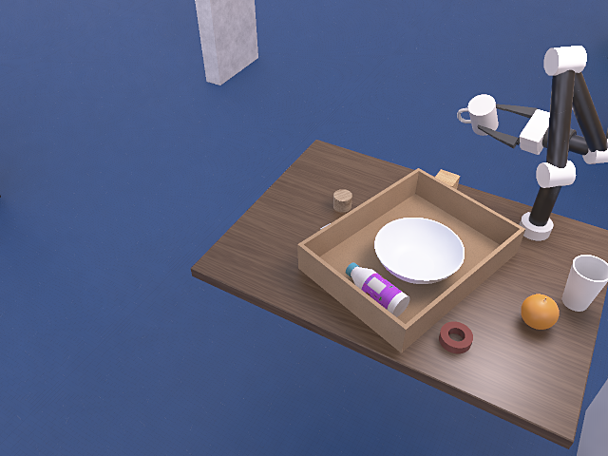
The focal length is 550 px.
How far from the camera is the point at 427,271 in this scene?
47.11 inches

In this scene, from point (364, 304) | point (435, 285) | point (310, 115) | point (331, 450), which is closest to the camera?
point (364, 304)

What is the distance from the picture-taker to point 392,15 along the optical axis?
4.01 metres

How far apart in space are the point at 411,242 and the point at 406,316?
207 mm

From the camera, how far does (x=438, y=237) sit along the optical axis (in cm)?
123.6

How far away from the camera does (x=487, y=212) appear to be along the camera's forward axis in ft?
4.07

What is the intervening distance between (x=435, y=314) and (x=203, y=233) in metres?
1.44

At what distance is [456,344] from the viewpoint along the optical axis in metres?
1.04

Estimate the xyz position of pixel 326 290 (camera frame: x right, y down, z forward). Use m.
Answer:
(0.048, 0.133, 1.164)

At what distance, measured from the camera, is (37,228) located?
2.36m

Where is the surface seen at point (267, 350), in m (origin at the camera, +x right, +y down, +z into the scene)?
(-0.127, 0.425, 1.899)

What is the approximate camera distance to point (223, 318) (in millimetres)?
2000

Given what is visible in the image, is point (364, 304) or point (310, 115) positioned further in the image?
point (310, 115)

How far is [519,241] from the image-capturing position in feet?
3.97

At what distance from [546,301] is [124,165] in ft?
7.11

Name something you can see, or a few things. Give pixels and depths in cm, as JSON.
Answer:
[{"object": "bottle", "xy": [378, 289], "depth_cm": 110.3}]

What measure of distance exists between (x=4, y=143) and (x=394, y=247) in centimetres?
243.0

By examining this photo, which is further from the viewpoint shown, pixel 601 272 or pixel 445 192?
pixel 445 192
